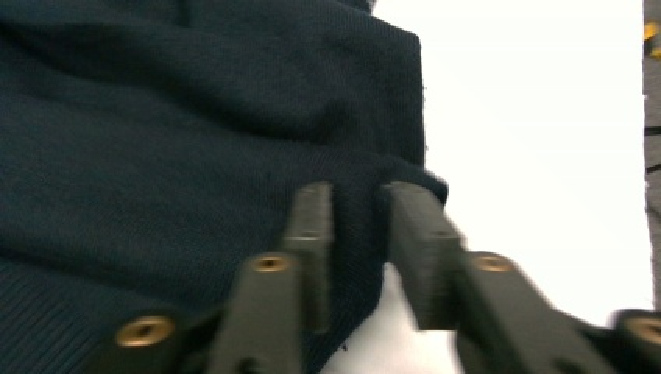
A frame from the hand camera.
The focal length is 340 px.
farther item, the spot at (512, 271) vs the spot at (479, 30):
The spot at (479, 30)
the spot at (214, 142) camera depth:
14.7 centimetres
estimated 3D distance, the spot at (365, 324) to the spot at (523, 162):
10.4 centimetres
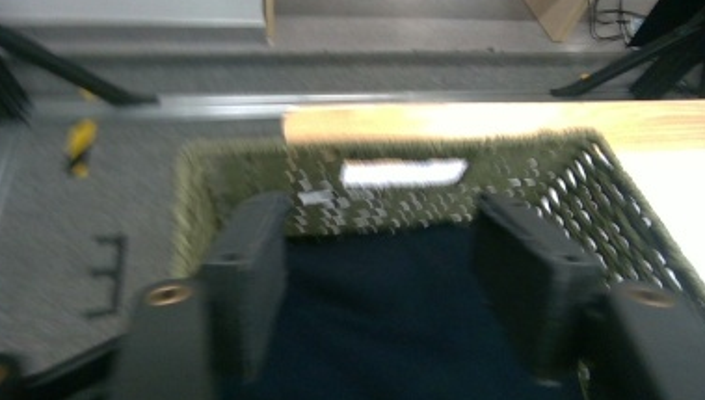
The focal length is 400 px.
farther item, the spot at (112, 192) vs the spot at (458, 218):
The spot at (112, 192)
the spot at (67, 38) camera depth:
118.8 centimetres
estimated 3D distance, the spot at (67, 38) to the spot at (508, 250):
151.6 centimetres
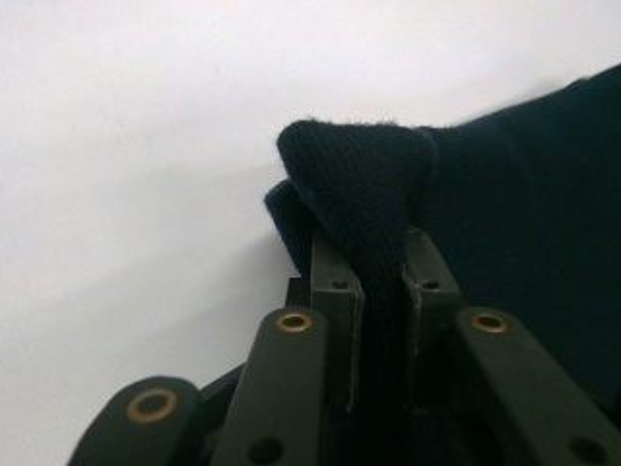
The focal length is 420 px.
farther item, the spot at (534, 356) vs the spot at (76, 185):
The spot at (76, 185)
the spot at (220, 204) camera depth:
14.6 centimetres
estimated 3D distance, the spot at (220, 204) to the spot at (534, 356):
11.0 centimetres
